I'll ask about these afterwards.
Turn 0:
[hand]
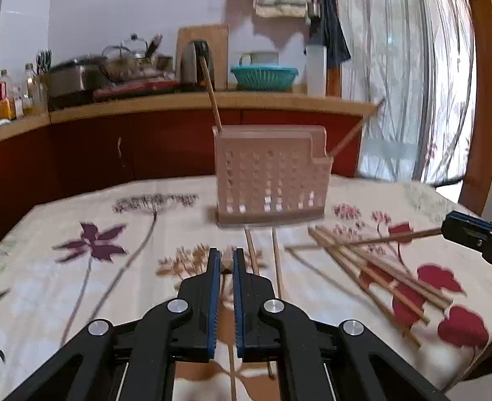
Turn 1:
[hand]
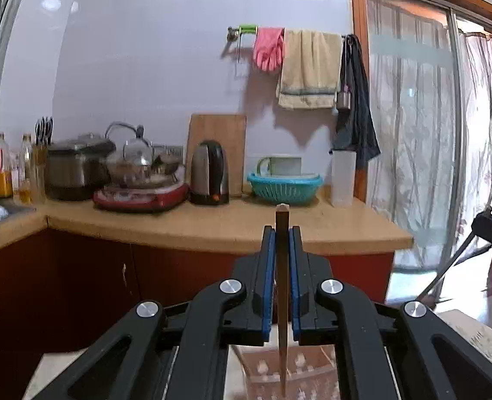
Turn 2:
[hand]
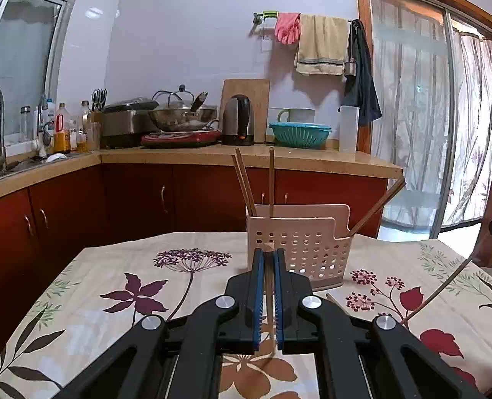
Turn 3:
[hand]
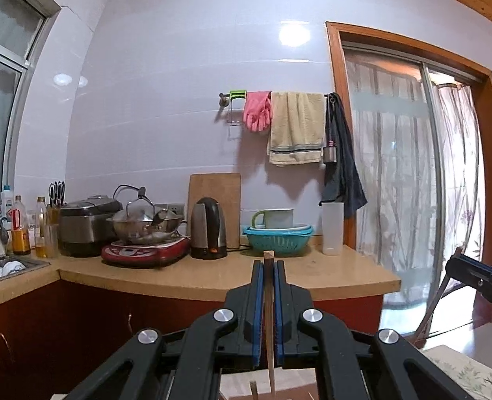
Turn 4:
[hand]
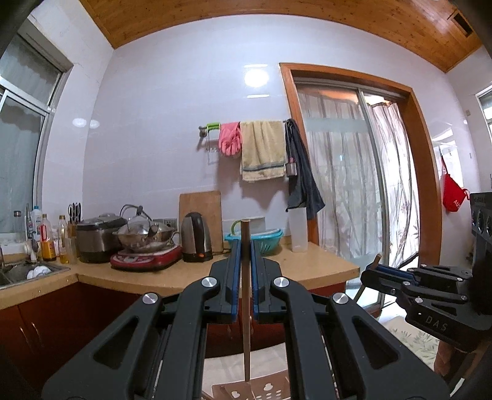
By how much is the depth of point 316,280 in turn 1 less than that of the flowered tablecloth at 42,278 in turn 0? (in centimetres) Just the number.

15.9

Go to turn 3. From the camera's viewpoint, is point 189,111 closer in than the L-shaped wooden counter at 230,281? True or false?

false

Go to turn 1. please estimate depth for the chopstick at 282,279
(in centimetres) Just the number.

12.0

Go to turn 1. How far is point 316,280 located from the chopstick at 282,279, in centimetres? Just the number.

3.5

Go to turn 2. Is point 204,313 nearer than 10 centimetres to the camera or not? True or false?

true

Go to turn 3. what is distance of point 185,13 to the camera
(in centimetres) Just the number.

122.6

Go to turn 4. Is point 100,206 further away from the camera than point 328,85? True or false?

false

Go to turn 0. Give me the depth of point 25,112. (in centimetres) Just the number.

76.5

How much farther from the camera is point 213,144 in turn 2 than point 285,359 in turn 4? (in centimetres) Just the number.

66.3

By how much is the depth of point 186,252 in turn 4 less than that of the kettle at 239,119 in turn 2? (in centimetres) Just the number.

14.3

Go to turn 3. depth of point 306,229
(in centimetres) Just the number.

91.3

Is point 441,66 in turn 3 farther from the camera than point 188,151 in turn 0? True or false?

true

